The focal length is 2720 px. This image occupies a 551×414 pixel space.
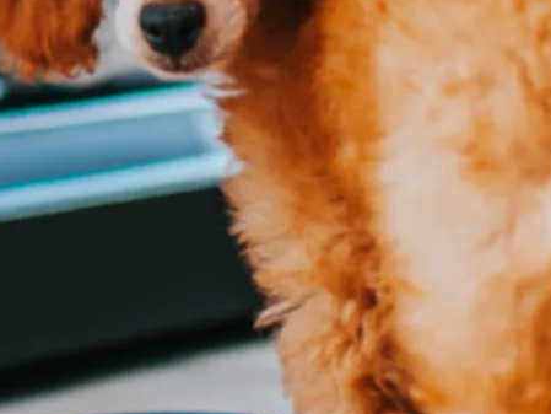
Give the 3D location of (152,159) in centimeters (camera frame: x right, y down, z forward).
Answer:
(-10, -4, 232)

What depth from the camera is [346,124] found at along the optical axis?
3.86ft

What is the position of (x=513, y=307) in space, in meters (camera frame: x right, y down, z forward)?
(0.09, 0.04, 1.05)

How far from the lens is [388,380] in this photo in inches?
52.7

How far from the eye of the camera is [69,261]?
2190 mm

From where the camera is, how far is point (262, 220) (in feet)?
4.45

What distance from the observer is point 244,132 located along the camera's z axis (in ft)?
4.40

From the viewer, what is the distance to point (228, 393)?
2189 millimetres

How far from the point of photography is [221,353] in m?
2.40

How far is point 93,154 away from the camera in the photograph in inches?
89.3

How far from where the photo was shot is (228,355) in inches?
93.9

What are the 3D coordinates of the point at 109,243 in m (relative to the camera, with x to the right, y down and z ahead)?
(-0.14, 0.03, 2.23)
